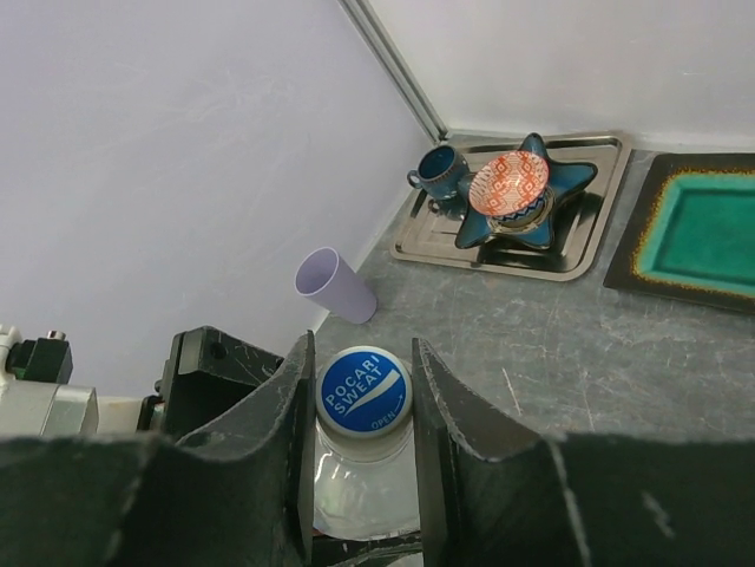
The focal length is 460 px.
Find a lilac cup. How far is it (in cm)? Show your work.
Location: (326, 280)
Edges: (304, 259), (365, 320)
Apparent span = sqrt((365 - 304)^2 + (320 - 259)^2) = 86 px
Real span ≈ 14.1 cm
Distance = focal length * real span / apparent span = 460 * 14.1 / 86 = 75.4 cm
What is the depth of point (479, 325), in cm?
65.0
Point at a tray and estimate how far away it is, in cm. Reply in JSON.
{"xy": [685, 248], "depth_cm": 53.2}
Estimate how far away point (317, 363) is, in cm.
11.9
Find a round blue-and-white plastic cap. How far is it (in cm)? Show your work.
Location: (362, 396)
Edges: (363, 346), (363, 438)
Apparent span = 438 - 346 = 92 px
Real span ≈ 2.6 cm
Distance = focal length * real span / apparent span = 460 * 2.6 / 92 = 13.0 cm
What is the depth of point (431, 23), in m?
0.719
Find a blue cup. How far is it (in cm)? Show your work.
Location: (444, 165)
Edges: (426, 190), (460, 153)
Apparent span = sqrt((460 - 426)^2 + (190 - 153)^2) = 50 px
Real span ≈ 8.3 cm
Distance = focal length * real span / apparent span = 460 * 8.3 / 50 = 76.4 cm
